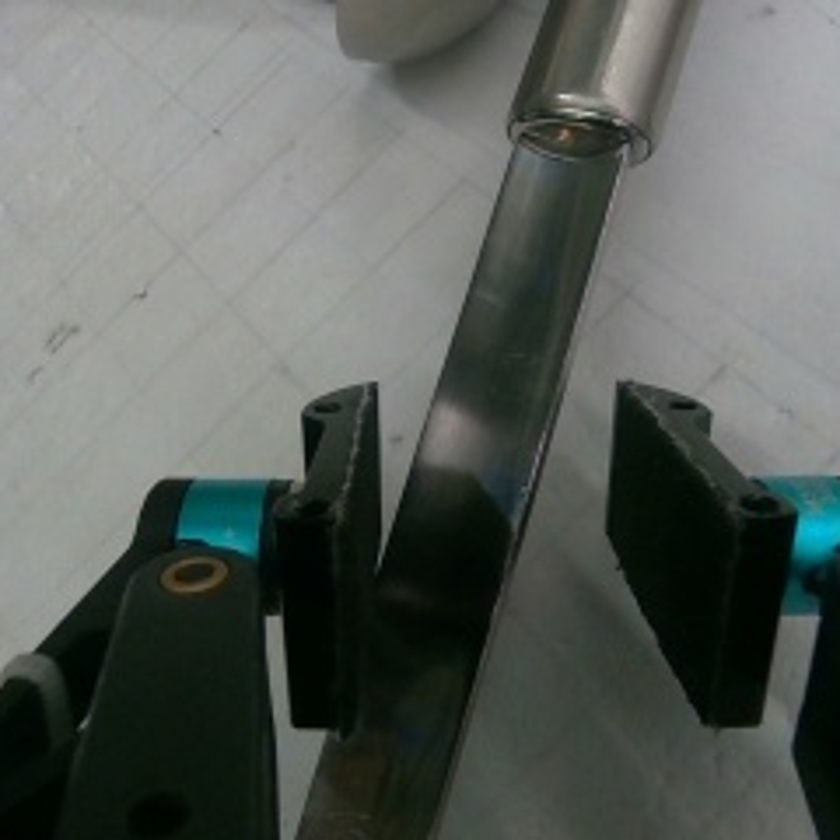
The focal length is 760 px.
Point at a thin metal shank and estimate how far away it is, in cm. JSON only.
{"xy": [379, 778], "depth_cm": 8.4}
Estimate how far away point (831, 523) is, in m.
0.072
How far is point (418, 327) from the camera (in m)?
0.132
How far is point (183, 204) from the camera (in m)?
0.163
